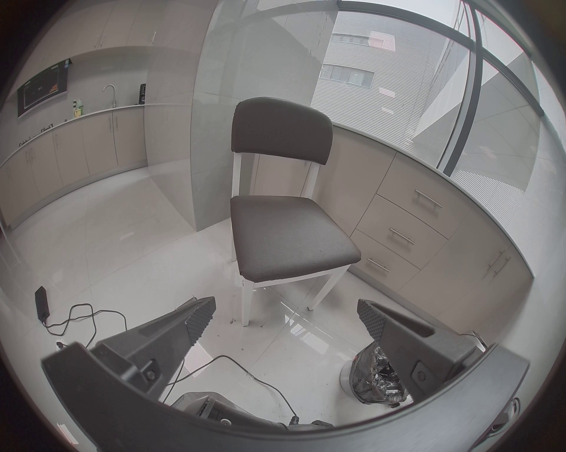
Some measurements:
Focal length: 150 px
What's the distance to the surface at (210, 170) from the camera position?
30.8 inches.
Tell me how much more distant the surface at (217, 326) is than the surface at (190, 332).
19.1 inches.
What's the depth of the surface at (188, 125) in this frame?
22.0 inches.
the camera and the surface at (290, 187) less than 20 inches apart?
No.
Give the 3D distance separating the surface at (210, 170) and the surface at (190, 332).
34.8 inches.
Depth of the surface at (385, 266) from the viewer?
30.5 inches.
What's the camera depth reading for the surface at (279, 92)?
31.9 inches.
